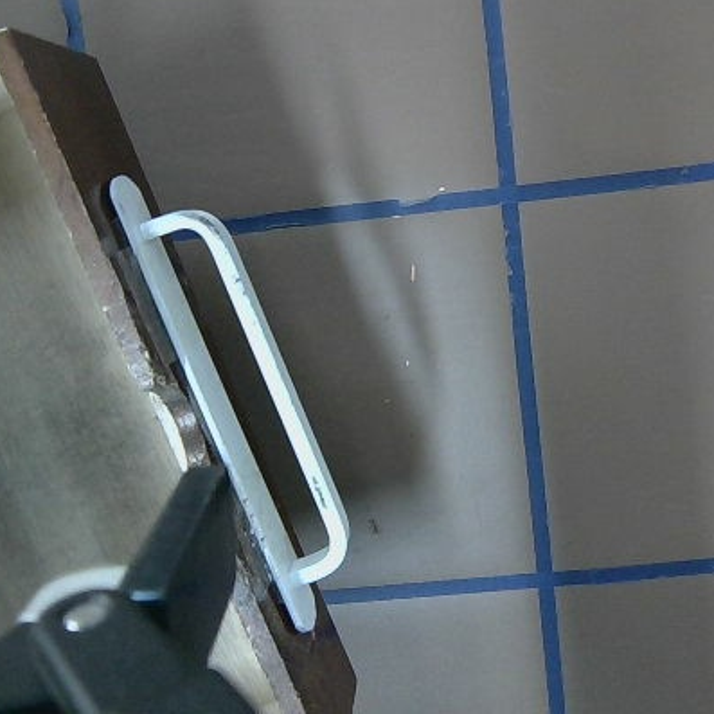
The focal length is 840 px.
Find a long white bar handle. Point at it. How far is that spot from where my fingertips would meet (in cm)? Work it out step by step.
Where the fingertips would meet: pixel (485, 483), depth ≈ 15.9 cm
Long white bar handle: pixel (292, 571), depth ≈ 36.0 cm
Ahead = object depth - fingertip depth = 36.0 - 15.9 = 20.1 cm
Right of the fingertips ≈ -6.8 cm
Down from the fingertips ≈ 8.6 cm
Distance = √(ahead² + right² + down²) = √(20.1² + (-6.8)² + 8.6²) = 22.9 cm
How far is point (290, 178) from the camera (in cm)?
48.7
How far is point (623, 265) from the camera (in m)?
0.483
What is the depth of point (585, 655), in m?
0.520
